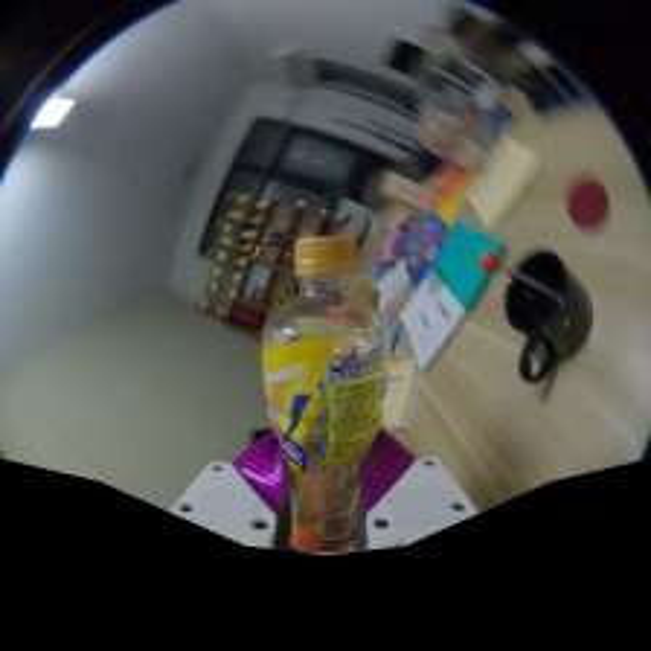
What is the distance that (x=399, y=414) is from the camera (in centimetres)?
44.3

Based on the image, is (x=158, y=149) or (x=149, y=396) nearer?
(x=149, y=396)

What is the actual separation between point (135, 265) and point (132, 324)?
0.770 m

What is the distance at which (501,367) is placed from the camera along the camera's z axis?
26.6 cm

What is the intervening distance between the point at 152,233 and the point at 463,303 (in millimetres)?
3410

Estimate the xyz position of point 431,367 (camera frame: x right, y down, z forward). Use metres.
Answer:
(0.195, 0.079, 0.436)

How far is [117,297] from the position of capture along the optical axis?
225.5 cm

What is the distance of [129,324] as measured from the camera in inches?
85.98

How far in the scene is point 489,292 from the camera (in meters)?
0.337

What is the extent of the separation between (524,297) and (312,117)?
3927 mm

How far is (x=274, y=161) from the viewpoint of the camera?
9.699 feet

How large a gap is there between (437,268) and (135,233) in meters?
3.133

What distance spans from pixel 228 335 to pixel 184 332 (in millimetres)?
584

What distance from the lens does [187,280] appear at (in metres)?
3.317

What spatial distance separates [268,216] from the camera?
297.1 centimetres

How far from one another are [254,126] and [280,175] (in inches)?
39.84

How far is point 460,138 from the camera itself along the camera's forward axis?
0.366 meters

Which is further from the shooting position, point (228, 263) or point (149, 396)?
point (228, 263)

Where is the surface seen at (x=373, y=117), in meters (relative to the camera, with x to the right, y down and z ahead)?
(0.701, -3.040, 2.743)

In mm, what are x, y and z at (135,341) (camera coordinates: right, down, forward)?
(-1914, 170, 2016)

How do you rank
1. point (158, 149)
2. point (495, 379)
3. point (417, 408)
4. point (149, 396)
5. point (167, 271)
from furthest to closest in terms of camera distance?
point (167, 271) → point (158, 149) → point (149, 396) → point (417, 408) → point (495, 379)

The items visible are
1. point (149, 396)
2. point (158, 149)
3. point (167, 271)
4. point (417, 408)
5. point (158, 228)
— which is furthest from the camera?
point (167, 271)

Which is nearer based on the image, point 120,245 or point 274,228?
point 120,245
